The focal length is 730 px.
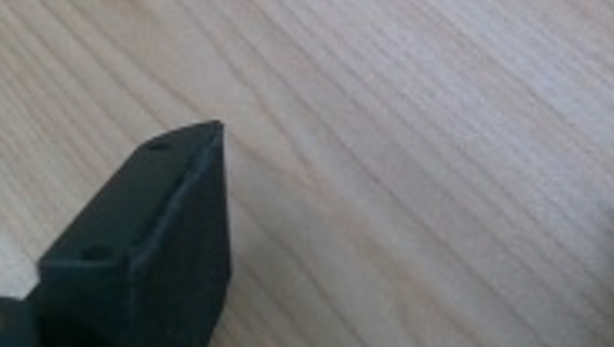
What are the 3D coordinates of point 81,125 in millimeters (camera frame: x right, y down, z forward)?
(-36, -8, 121)

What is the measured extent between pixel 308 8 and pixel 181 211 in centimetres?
6.3

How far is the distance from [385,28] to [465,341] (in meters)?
0.055

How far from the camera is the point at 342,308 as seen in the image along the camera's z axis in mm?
104

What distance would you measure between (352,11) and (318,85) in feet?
0.054

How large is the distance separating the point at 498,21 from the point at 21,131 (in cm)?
8.2

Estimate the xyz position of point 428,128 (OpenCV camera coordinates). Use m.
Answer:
(0.020, -0.007, 0.115)

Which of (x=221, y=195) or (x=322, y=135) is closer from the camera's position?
(x=221, y=195)

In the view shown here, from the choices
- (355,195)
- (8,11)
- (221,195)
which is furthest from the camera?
(8,11)

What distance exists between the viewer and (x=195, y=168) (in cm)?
8.1

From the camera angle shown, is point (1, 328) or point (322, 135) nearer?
point (1, 328)

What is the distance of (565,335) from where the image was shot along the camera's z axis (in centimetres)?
9.9

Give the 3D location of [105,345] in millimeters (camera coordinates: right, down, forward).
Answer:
(-17, 15, 66)

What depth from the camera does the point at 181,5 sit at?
5.14 inches

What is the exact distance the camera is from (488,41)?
121 millimetres

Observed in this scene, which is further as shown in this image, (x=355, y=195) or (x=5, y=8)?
(x=5, y=8)

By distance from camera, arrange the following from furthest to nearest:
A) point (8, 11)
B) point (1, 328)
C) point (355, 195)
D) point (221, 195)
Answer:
point (8, 11), point (355, 195), point (221, 195), point (1, 328)

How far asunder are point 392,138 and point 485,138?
15mm

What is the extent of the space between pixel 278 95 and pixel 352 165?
0.018 m

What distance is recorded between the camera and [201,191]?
8.2 cm

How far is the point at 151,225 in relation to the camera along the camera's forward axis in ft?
0.230

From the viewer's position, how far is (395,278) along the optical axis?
0.345ft

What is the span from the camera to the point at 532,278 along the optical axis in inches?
4.06
